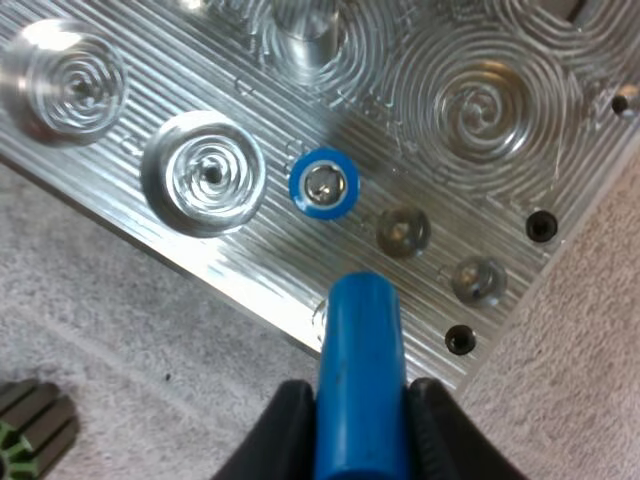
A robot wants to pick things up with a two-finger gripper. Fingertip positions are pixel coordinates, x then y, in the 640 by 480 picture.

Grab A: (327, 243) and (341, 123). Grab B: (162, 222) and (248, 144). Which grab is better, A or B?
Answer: A

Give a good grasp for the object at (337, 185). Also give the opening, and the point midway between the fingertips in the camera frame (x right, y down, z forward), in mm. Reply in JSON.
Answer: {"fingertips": [[259, 183], [388, 182]], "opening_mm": 39, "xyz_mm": [-1, -20, 183]}

